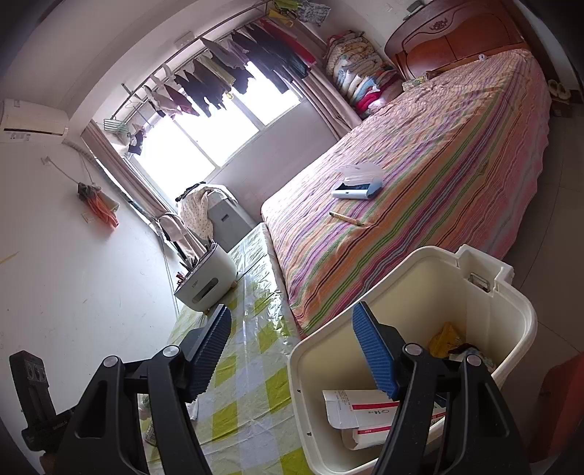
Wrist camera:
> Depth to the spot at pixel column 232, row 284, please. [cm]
64.9 cm
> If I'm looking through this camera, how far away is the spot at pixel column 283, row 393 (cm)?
21.7 cm
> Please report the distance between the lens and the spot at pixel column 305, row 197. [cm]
83.1 cm
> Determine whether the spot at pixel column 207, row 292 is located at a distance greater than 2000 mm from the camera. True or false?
false
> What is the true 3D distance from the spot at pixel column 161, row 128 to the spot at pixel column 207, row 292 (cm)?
287.8 cm
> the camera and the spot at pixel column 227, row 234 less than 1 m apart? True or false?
false
